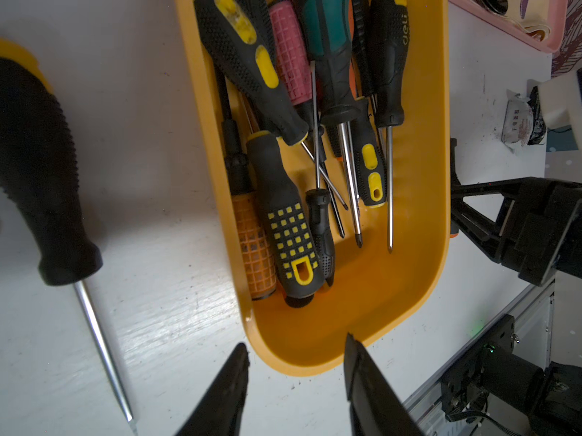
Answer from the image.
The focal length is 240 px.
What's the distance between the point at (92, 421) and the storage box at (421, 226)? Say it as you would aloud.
twenty-four centimetres
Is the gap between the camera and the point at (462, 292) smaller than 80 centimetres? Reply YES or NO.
YES
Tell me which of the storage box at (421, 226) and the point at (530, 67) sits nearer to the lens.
the storage box at (421, 226)
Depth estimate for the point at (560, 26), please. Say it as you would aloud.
thirty-five centimetres
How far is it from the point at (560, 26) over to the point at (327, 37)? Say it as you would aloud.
forty-seven centimetres
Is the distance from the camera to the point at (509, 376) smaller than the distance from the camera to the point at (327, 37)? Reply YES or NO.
NO
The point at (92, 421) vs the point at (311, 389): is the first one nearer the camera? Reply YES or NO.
YES
